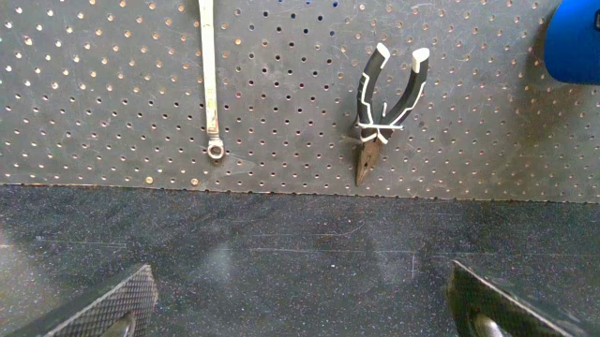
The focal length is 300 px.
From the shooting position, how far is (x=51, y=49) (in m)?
0.293

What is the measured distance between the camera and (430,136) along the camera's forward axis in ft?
1.133

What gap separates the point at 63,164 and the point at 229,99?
0.211 metres

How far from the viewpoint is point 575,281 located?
28.6cm

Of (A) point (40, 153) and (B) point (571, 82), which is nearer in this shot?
(B) point (571, 82)

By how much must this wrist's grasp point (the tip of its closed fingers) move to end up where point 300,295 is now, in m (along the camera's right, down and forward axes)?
(0.006, 0.072, 0.162)

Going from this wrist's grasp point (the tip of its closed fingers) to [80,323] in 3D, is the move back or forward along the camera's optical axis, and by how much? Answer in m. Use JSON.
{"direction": "back", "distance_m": 0.026}

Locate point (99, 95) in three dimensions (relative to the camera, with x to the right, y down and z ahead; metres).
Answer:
(-0.202, -0.077, 0.315)

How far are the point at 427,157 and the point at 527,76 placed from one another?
0.129m

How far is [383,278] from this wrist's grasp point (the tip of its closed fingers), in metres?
0.208

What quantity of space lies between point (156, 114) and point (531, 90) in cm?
40.5

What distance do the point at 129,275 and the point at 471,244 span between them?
0.331m

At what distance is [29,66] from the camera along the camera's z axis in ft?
0.983

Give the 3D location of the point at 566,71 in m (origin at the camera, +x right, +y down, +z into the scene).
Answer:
(0.267, -0.096, 0.294)

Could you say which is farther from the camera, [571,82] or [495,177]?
[495,177]

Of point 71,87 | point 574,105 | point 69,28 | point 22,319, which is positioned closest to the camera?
point 22,319

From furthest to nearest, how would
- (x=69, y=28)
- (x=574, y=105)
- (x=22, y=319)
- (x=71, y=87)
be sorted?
1. (x=574, y=105)
2. (x=71, y=87)
3. (x=69, y=28)
4. (x=22, y=319)

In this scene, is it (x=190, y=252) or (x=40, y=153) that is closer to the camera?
(x=190, y=252)

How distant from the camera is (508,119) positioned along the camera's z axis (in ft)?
1.111

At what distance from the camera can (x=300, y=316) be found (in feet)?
0.794

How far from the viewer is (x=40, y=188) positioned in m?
0.352

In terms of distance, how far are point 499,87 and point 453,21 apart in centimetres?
9.1

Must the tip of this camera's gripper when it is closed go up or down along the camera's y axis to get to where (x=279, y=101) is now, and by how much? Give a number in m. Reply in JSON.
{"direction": "up", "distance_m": 0.108}

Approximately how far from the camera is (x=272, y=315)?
0.241 metres

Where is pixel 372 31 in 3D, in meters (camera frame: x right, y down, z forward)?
(0.077, -0.134, 0.293)

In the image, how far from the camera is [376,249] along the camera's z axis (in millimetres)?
303

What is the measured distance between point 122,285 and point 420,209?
341 millimetres
